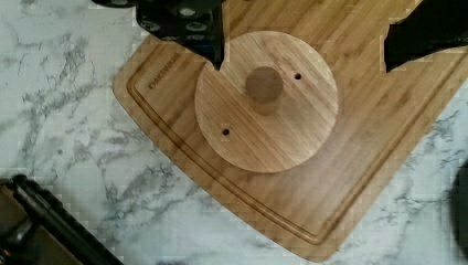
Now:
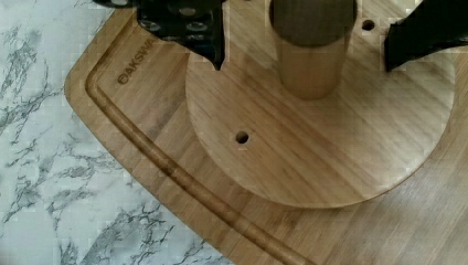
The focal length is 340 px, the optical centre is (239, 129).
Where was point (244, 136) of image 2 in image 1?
[226, 131]
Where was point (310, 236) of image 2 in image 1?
[258, 187]
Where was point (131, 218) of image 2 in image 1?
[153, 171]
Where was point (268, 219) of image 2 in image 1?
[236, 177]
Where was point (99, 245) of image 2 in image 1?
[132, 187]
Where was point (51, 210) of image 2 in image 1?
[99, 163]
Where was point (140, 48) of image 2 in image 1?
[164, 66]
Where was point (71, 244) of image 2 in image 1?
[113, 185]
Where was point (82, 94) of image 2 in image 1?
[124, 91]
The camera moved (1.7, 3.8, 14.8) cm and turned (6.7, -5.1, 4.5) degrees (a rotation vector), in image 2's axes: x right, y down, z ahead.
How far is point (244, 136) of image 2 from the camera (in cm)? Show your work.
In image 1: (226, 131)
Lens distortion: small
Corrected for the turn = (226, 131) rotated by (-6.7, 5.1, -4.5) degrees = (258, 171)
Shift in y = 171 − 136 = 35 px
Pixels from centre = 171 − 129 = 42 px
Depth = (focal length × move down − pixels from centre × move ahead) ÷ shift = (340 × 3.8 − 42 × 14.8) ÷ 35 = (1292 − 621.6) ÷ 35 = 670.4 ÷ 35 = 19.2 cm
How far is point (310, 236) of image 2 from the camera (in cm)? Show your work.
In image 1: (258, 187)
Lens distortion: small
Corrected for the turn = (258, 187) rotated by (-6.7, 5.1, -4.5) degrees = (296, 227)
Shift in x = 296 − 310 = -14 px
Pixels from centre = 296 − 239 = 57 px
Depth = (focal length × move right − pixels from centre × move ahead) ÷ shift = (340 × 1.7 − 57 × 14.8) ÷ (-14) = (578 − 843.6) ÷ (-14) = -265.6 ÷ (-14) = 19.0 cm
